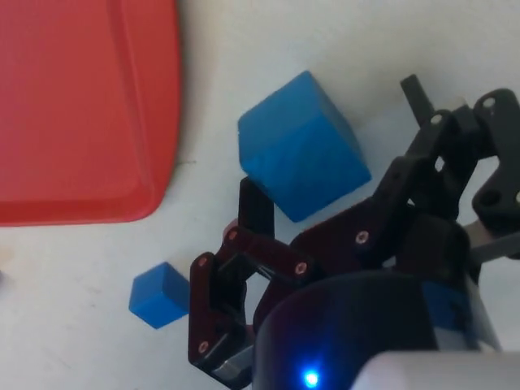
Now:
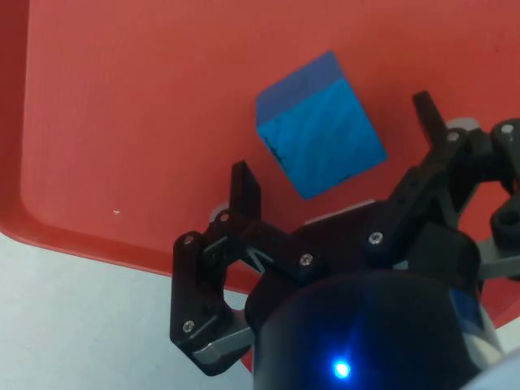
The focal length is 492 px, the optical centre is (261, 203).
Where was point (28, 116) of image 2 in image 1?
out of view
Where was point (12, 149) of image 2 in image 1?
out of view
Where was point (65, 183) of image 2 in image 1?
out of view
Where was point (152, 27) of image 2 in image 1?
out of view
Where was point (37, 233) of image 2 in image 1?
out of view
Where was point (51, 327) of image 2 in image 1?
out of view
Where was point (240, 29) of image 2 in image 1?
out of view
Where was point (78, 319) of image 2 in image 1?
out of view
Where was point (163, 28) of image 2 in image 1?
out of view
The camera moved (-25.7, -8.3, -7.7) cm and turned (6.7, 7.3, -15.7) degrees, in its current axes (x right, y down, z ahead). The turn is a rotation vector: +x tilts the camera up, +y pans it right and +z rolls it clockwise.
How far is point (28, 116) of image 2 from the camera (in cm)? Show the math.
In image 1: out of view, so can't triangulate
Depth: about 28.4 cm
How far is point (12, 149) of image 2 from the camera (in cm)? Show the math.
In image 1: out of view, so can't triangulate
Depth: about 29.1 cm
